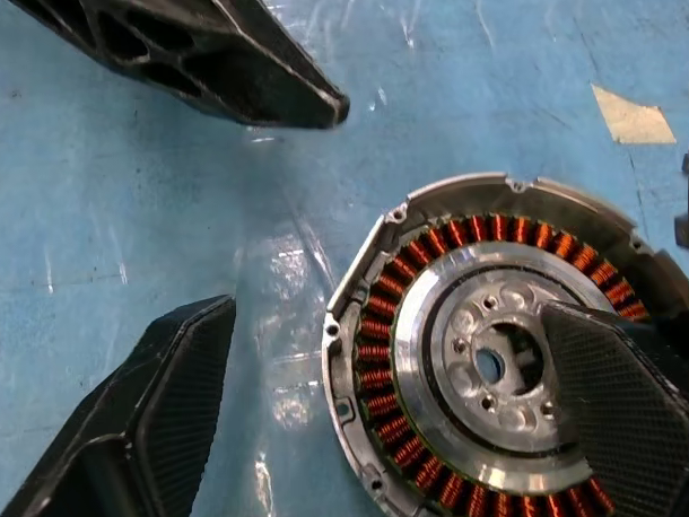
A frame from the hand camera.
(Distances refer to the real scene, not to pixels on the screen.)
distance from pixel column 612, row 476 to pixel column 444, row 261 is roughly 5.7cm
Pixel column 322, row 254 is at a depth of 14.4cm.
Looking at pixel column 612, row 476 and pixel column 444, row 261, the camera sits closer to pixel column 612, row 476.
